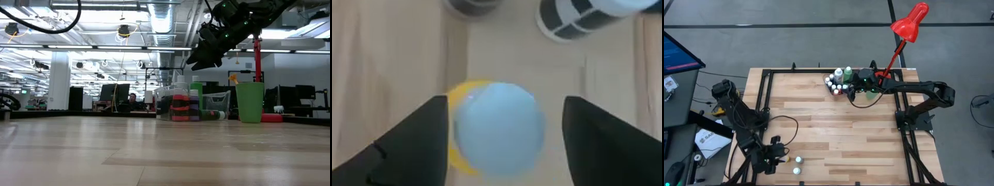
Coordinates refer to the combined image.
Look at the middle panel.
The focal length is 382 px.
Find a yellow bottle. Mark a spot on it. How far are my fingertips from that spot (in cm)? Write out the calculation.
Where the fingertips would meet: pixel (515, 112), depth ≈ 11.0 cm
Yellow bottle: pixel (494, 131), depth ≈ 10.6 cm
Forward = object depth - fingertip depth = 10.6 - 11.0 = -0.4 cm
Right of the fingertips ≈ -0.6 cm
Down from the fingertips ≈ 0.5 cm
Distance = sqrt(forward^2 + right^2 + down^2) = sqrt((-0.4)^2 + (-0.6)^2 + 0.5^2) = 0.9 cm
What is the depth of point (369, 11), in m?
0.208
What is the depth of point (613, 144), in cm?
7.8
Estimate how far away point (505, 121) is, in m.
0.107
